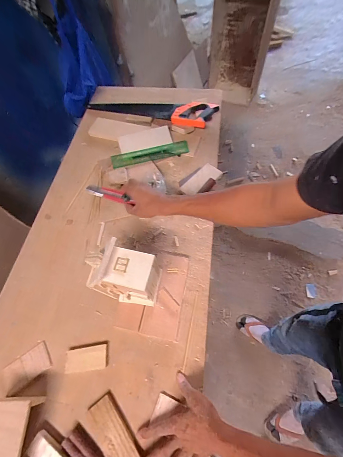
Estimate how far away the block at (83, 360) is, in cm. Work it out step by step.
Edge pixels: (65, 362), (107, 356)
Actual size ≈ 9.4 cm
Size in the image = sqrt((107 - 65)^2 + (362 - 356)^2) = 42 px
Focal length ≈ 230 px
Depth = focal length * actual size / size in the image = 230 * 9.4 / 42 = 51.5 cm
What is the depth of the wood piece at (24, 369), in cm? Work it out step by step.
Edge pixels: (4, 385), (48, 352)
Actual size ≈ 12.4 cm
Size in the image = sqrt((48 - 4)^2 + (385 - 352)^2) = 55 px
Depth = focal length * actual size / size in the image = 230 * 12.4 / 55 = 51.9 cm
